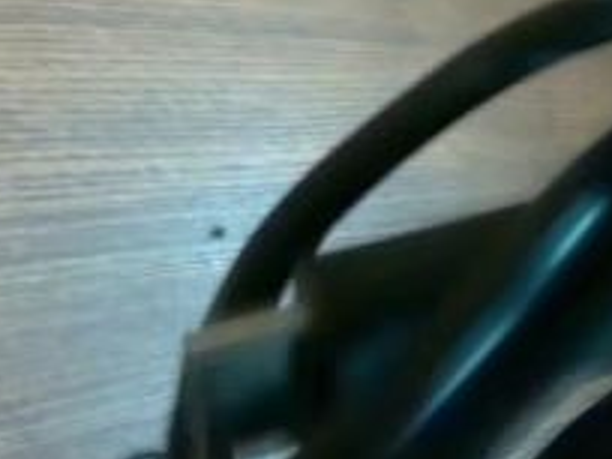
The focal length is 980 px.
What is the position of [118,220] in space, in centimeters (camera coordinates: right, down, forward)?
(-5.5, -0.3, 30.4)

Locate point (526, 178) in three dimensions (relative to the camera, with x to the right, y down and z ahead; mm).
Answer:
(100, -23, 429)

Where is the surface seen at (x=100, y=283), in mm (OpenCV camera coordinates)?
(-59, 15, 299)

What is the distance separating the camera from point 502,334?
8.4 centimetres

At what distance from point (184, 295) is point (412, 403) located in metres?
0.238

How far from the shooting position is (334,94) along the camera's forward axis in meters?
0.359

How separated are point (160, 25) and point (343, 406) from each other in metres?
0.243

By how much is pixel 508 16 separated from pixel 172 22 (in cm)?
17.5

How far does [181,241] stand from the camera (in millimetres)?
317

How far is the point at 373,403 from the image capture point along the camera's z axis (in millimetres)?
87

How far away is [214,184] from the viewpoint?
32.5 cm

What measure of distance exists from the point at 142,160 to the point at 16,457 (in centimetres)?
9.2

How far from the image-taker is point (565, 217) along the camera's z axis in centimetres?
8.6

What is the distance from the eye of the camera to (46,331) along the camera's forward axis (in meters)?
0.289

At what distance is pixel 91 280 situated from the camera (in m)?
0.298

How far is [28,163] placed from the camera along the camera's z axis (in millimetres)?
287
